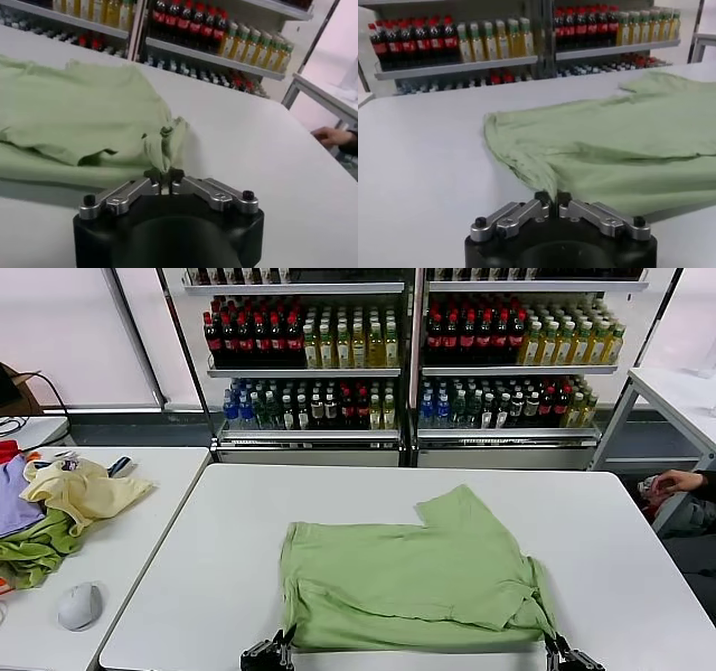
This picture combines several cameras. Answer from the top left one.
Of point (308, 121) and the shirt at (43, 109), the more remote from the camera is point (308, 121).
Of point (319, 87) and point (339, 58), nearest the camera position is point (319, 87).
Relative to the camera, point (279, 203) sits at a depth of 12.6 inches.
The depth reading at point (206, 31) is 54.3 inches.
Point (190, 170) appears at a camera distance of 12.7 inches.
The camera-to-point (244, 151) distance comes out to 16.1 inches.
